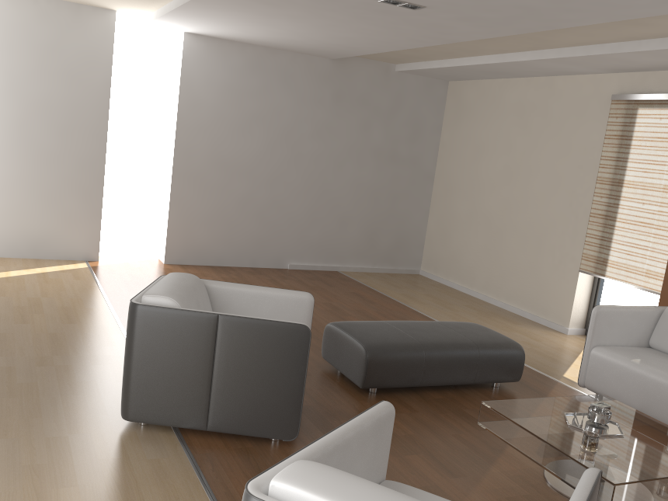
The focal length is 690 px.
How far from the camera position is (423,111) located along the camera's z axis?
873cm

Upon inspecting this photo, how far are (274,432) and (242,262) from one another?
15.6 feet

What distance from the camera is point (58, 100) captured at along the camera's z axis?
6.90m

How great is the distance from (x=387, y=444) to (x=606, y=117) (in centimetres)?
507

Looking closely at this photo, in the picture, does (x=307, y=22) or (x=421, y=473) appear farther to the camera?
(x=307, y=22)

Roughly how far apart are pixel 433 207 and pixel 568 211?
7.68 feet

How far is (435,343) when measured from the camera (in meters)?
4.54

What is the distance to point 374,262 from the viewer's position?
29.0 ft

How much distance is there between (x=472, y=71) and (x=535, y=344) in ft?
10.3

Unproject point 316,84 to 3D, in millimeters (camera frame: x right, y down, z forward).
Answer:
(-204, -1933, 8050)

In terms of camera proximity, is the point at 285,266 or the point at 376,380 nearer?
the point at 376,380

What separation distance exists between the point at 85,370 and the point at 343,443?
2.57 meters

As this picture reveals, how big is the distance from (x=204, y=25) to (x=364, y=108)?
240 centimetres

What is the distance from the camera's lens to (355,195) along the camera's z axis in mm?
8539

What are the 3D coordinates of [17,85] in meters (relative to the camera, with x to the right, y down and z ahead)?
(-3.09, -1.61, 6.72)

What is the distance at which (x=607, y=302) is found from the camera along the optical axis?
6.68 metres

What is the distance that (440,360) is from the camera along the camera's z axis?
4.50 metres

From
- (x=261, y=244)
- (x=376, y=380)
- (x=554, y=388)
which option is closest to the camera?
(x=376, y=380)

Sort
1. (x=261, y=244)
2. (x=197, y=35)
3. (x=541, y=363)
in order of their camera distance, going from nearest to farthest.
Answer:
(x=541, y=363) < (x=197, y=35) < (x=261, y=244)

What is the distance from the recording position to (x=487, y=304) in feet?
25.5

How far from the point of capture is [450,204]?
8640 mm

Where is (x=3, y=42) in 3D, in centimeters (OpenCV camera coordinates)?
(-317, -200, 660)

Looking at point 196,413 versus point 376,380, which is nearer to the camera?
point 196,413
